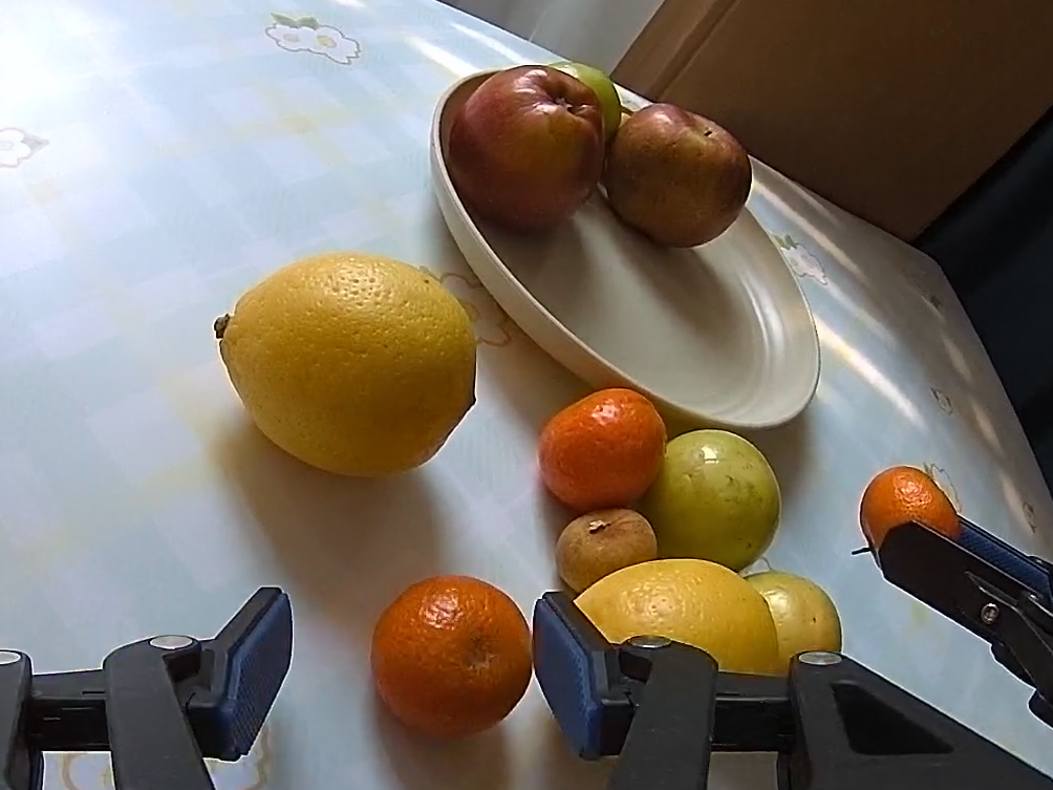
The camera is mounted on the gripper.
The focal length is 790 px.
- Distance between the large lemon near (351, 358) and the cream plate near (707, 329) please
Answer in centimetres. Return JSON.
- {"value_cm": 21}
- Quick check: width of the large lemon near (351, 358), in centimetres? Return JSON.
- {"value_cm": 6}
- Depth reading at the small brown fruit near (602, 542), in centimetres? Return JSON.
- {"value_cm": 21}
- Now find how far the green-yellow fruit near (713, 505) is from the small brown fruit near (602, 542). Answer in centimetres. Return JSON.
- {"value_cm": 4}
